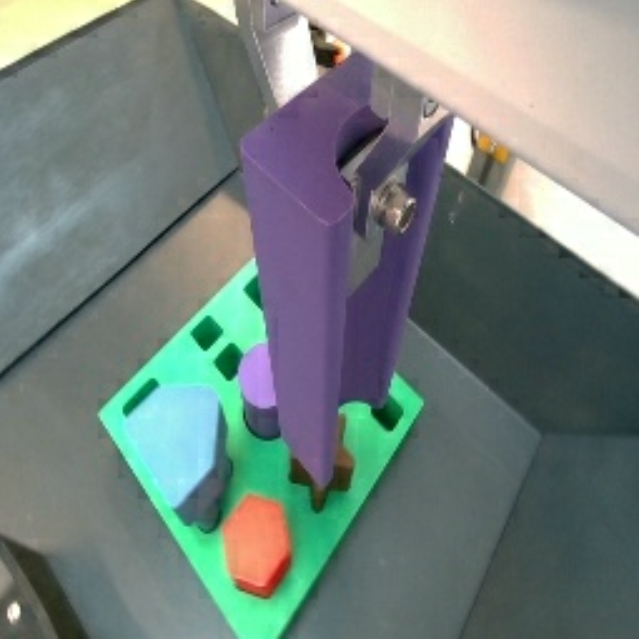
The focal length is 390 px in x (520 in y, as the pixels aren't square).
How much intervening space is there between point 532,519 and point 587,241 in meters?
0.263

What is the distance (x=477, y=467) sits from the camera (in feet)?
1.387

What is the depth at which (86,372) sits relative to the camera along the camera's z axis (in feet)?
1.471

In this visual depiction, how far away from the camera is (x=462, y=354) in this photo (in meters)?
0.472

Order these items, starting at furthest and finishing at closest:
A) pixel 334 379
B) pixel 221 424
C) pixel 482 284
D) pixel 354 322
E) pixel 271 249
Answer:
pixel 482 284 > pixel 221 424 > pixel 354 322 > pixel 334 379 > pixel 271 249

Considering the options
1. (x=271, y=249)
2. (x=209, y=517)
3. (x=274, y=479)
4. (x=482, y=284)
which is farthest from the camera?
(x=482, y=284)

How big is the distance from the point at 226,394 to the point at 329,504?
0.129 m

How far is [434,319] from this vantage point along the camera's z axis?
1.566ft

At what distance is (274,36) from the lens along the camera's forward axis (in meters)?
0.124

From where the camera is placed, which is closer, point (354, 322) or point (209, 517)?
point (354, 322)

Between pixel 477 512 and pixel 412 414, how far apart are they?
0.105m

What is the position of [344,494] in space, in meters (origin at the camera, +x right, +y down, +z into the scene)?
(0.022, 0.119, 0.354)

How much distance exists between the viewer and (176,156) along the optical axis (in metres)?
0.545

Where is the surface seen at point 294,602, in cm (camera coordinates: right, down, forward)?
(-2.1, 17.3, 31.6)

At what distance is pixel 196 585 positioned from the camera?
362 mm

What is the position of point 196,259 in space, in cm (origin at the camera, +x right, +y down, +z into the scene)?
(-16.7, -6.1, 52.6)

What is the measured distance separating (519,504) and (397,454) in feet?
0.416

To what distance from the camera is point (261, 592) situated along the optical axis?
0.292 meters

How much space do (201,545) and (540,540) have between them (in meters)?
0.307

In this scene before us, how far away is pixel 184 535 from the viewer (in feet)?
1.097

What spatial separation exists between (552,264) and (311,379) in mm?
307

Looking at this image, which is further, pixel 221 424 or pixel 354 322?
pixel 221 424
